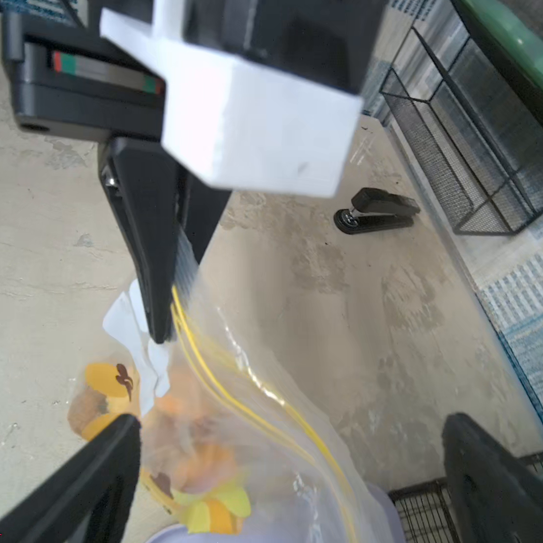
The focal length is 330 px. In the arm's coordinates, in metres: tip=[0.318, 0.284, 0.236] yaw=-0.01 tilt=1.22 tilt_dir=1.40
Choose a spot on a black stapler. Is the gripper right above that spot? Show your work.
Black stapler: pixel (377, 209)
Where the gripper would land: (178, 514)
Gap right in the image ≈ 0.199 m
Gap up in the image ≈ 0.339 m
Image right, in the arm's axes = (cos(yaw), sin(yaw)) = (cos(-0.01), sin(-0.01)) = (1.000, -0.010)
Image up, in the arm's axes = (-sin(yaw), cos(yaw)) = (0.010, 1.000)
Move = gap right × image right + gap up × image up = 0.199 × (1.000, -0.010) + 0.339 × (0.010, 1.000) = (0.202, 0.337) m
Target = tip + move = (0.318, 0.284) + (0.202, 0.337) = (0.520, 0.621) m
Length of the move = √(0.202² + 0.337²) = 0.393 m
Lined up (within 0.02 m)? 0.393 ≥ 0.02, so no
